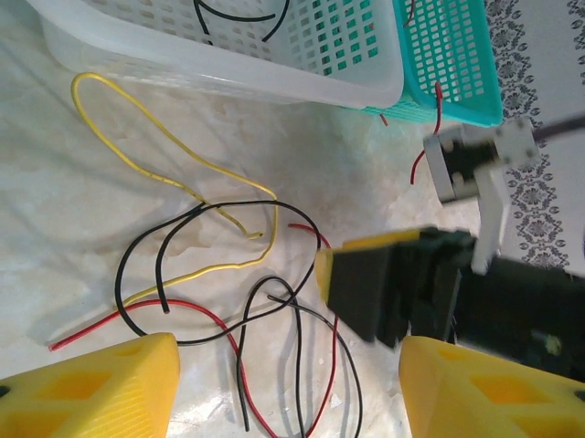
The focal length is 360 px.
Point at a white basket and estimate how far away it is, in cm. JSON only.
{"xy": [332, 54], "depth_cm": 31.1}
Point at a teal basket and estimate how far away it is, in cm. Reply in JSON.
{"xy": [445, 45], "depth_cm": 49.5}
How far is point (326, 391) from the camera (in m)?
0.32
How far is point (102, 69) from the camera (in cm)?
21.5
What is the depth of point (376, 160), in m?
0.44
